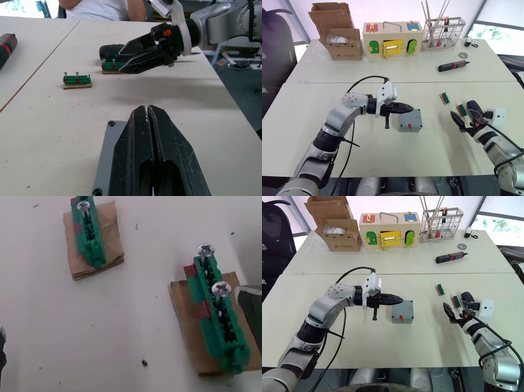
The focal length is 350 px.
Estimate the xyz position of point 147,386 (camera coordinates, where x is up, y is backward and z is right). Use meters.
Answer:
(-0.033, -0.126, 0.006)

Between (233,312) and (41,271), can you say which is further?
(41,271)

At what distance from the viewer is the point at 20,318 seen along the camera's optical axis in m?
0.155

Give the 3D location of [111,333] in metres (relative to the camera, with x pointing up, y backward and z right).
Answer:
(-0.016, -0.142, -0.008)

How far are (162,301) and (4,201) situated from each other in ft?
0.402

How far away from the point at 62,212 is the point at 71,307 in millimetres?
65

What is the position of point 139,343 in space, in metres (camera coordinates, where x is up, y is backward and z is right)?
(-0.019, -0.138, 0.003)

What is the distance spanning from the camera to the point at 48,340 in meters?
0.145

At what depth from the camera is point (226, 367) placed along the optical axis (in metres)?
0.120

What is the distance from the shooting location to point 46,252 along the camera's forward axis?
0.177 metres

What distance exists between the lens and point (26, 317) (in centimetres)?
15.5

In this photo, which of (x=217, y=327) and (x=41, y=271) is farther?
(x=41, y=271)

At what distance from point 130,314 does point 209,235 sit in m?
0.053

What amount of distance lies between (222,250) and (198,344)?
4.9cm

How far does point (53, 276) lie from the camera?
0.549 feet

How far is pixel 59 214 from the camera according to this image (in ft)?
0.632

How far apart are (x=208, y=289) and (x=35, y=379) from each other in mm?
73

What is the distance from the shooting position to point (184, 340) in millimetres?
135

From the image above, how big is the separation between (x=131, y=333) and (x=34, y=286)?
0.055m

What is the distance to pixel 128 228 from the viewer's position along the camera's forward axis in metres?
0.177
